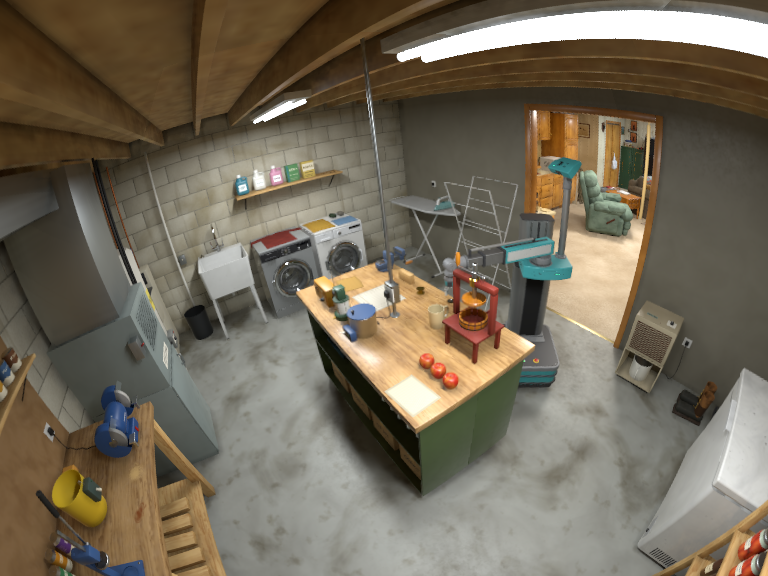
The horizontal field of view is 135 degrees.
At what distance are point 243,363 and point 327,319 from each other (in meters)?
1.59

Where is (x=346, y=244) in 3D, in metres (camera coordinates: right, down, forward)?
(-0.435, -0.504, 3.743)

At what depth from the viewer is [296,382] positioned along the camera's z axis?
2732 millimetres

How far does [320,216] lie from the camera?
4106 mm

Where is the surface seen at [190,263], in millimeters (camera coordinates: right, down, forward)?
(-2292, -290, 3393)

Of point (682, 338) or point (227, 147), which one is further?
point (227, 147)

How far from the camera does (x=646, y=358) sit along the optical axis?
193.9cm

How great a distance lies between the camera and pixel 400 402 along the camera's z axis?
4.417ft

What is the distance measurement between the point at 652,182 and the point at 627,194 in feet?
16.09

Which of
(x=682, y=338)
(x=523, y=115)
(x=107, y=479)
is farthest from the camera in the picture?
(x=523, y=115)

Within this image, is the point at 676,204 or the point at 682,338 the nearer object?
the point at 676,204

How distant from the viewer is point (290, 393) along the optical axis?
2.62 m

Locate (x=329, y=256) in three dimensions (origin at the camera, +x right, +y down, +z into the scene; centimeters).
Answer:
(-62.4, -36.1, 369.1)

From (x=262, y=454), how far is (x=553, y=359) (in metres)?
2.30

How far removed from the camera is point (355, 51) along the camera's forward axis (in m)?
1.36

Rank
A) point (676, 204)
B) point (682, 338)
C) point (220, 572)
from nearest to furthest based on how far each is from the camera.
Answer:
point (220, 572) → point (676, 204) → point (682, 338)

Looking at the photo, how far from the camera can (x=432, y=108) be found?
3.54 meters

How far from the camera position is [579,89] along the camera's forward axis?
1984 mm

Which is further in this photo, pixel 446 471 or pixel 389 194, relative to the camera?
pixel 389 194

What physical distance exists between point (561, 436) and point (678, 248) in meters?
1.68

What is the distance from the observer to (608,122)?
21.110ft

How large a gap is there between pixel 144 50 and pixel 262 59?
0.74 meters

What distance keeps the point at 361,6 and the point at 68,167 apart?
1.62m
